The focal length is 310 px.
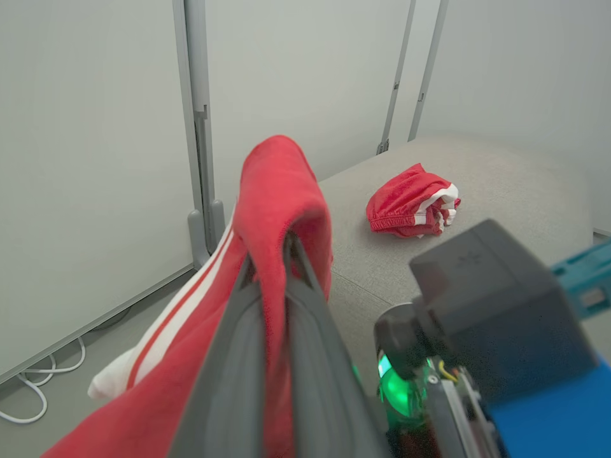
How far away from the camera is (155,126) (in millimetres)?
630

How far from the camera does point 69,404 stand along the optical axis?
59.2 cm

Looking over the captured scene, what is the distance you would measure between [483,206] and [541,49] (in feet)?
2.72

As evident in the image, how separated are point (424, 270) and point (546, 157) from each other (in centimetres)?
123.2

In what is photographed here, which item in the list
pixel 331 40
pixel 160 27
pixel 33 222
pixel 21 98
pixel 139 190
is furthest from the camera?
pixel 331 40

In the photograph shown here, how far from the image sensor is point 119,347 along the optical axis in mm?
711

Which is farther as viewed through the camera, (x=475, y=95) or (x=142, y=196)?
(x=475, y=95)

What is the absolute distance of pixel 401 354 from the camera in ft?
0.32

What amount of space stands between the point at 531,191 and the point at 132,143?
89.2 cm

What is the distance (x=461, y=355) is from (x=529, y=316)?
0.062 ft

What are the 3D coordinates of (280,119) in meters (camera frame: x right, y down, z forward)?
(-0.076, -0.336, 0.933)

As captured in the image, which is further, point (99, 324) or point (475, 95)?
point (475, 95)

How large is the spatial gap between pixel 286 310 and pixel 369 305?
402 mm

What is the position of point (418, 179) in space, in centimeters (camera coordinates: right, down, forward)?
(17.4, -7.6, 48.7)

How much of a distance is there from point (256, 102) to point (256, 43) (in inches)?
5.61

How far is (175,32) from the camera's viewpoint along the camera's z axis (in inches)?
23.26

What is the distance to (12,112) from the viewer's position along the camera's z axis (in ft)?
1.40

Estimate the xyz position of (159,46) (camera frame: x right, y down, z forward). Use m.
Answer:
(-0.288, -0.363, 0.575)

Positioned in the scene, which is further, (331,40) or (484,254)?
(331,40)

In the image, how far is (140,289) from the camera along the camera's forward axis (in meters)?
0.76

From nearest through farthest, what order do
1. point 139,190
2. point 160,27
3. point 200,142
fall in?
1. point 160,27
2. point 139,190
3. point 200,142

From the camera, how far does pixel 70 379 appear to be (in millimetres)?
633

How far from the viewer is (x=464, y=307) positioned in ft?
0.26
